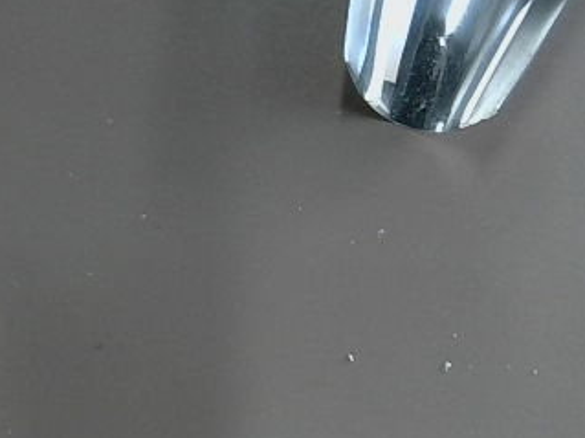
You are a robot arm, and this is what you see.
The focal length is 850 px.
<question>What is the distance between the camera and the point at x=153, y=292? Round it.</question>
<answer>36 cm.</answer>
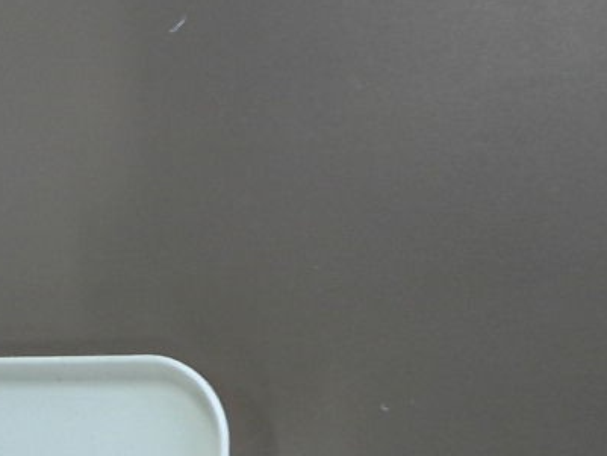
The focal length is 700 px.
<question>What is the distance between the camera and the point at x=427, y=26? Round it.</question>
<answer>30 cm.</answer>
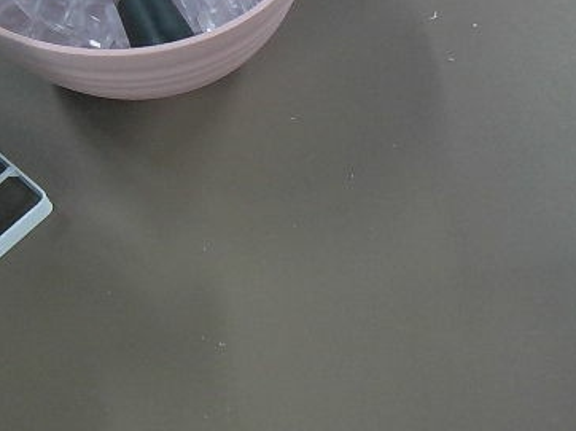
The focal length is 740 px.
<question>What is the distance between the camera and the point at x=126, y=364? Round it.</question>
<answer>37 cm.</answer>
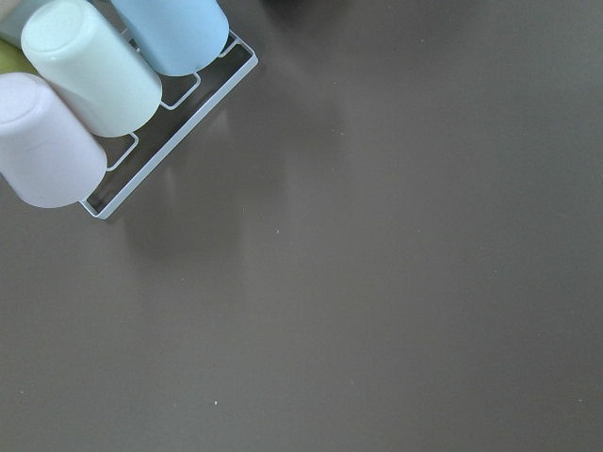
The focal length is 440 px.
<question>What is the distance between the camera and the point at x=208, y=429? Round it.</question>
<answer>39 cm.</answer>
